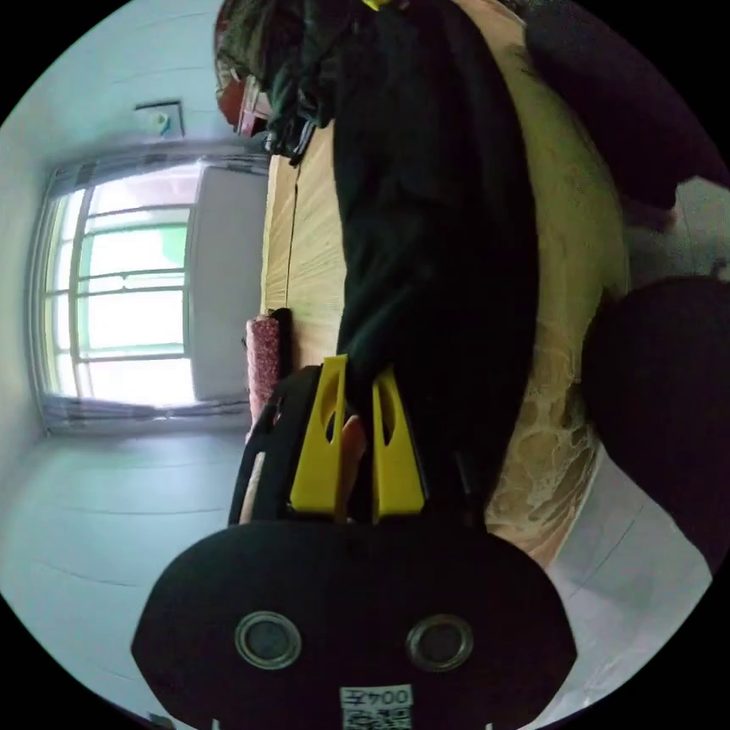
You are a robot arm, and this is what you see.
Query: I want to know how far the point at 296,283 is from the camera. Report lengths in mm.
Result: around 690 millimeters
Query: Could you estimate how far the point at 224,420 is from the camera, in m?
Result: around 2.154 meters
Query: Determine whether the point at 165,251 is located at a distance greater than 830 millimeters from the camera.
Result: yes
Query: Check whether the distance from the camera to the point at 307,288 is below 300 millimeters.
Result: no
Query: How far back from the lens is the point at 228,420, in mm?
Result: around 2176 millimeters
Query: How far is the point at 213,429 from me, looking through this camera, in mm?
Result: around 2130 millimeters
